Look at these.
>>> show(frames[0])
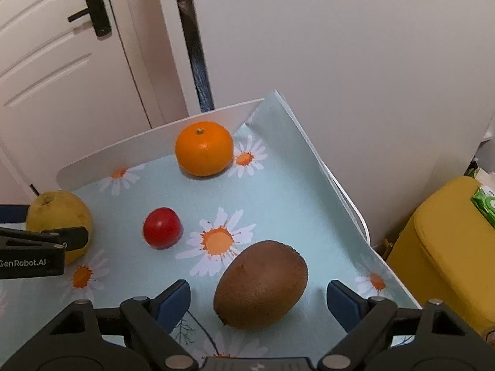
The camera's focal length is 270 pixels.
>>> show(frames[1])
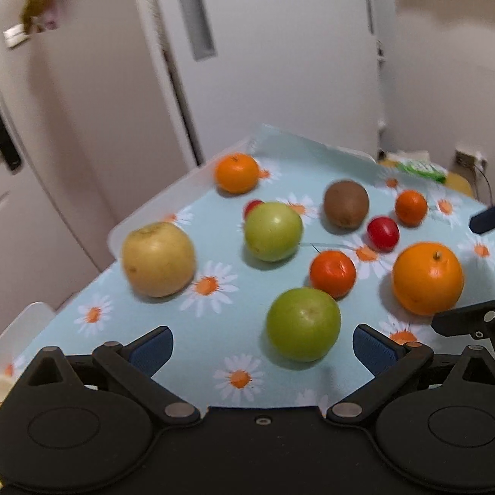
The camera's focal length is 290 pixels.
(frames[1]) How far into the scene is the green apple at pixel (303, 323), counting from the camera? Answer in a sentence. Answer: The scene depth at the green apple at pixel (303, 323) is 17.5 centimeters.
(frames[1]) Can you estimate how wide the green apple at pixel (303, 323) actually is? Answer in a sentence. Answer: To fit around the green apple at pixel (303, 323), the fingers should spread 5.0 centimeters.
